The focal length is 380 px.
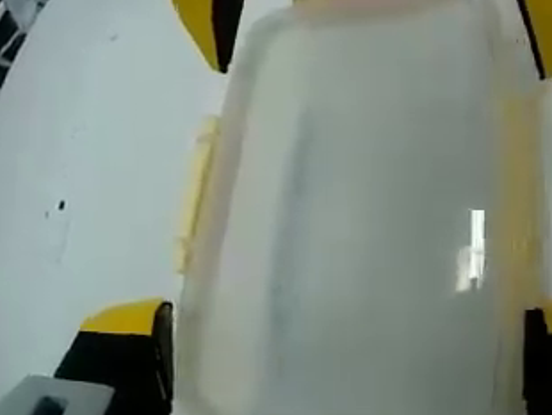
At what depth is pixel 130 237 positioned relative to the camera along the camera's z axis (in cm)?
27.6

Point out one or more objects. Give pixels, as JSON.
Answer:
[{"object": "clear plastic food container", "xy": [351, 230]}]

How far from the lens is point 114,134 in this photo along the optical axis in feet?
1.094

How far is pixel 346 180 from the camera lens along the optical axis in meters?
0.163

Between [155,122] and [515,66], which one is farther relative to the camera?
[155,122]

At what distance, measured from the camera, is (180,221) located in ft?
0.822

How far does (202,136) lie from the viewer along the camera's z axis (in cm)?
26.2

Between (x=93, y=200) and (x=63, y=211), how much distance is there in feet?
0.212

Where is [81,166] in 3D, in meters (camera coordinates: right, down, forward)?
(-0.205, -0.031, 0.355)

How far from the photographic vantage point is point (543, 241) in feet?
0.436

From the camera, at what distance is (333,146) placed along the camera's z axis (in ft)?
0.562

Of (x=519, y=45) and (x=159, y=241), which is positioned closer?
(x=519, y=45)

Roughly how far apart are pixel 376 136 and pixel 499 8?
117 mm

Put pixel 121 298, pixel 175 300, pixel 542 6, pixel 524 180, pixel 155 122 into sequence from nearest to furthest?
pixel 542 6
pixel 524 180
pixel 175 300
pixel 121 298
pixel 155 122

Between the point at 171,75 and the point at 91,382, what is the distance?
11.29 inches

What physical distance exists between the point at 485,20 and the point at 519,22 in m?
0.028

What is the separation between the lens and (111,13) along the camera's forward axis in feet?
1.530

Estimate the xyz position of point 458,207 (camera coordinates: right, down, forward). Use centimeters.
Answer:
(7.1, 0.2, 13.6)
